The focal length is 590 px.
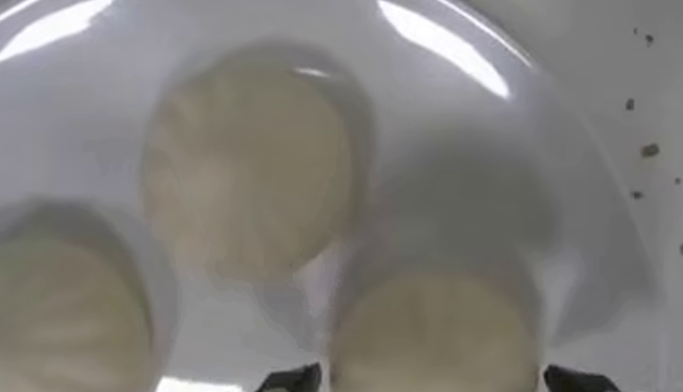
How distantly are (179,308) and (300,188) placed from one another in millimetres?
68

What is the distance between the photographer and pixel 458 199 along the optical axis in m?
0.24

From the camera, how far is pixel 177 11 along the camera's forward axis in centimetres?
23.8

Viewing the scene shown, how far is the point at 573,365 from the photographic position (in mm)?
237

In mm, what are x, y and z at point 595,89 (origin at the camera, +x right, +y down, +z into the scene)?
(111, -47, 251)

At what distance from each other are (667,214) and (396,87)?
0.13 m

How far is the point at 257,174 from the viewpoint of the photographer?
243mm

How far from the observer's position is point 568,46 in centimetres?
25.3

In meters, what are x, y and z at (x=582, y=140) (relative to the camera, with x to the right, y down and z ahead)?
(0.099, -0.023, 0.236)

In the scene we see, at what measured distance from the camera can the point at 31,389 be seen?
0.755 ft

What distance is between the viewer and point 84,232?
0.799 feet

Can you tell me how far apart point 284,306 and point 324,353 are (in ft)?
0.09

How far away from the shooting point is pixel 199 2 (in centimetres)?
23.8

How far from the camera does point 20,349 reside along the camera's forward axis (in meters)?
0.23

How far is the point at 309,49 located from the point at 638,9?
0.15 metres

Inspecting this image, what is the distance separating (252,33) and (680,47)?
185 mm

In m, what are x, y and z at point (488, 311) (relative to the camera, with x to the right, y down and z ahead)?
(0.062, 0.048, 0.239)

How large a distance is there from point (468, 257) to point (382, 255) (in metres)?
0.04
